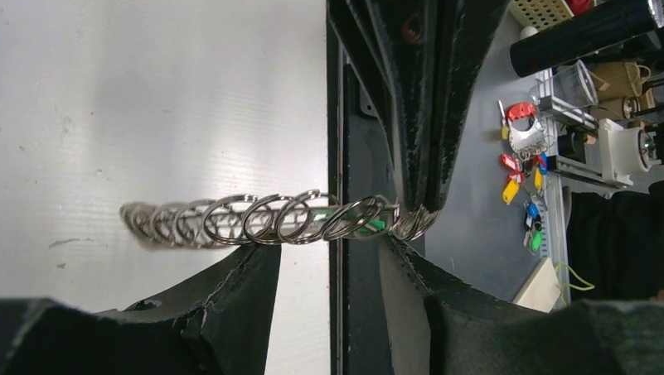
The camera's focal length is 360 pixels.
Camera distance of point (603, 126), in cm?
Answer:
85.2 centimetres
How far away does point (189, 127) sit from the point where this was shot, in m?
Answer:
0.315 metres
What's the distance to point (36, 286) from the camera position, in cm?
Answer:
24.1 centimetres
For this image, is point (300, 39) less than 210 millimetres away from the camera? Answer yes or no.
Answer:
no
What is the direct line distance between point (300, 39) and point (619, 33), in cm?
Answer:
51.6 centimetres
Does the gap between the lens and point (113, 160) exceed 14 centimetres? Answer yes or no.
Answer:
yes
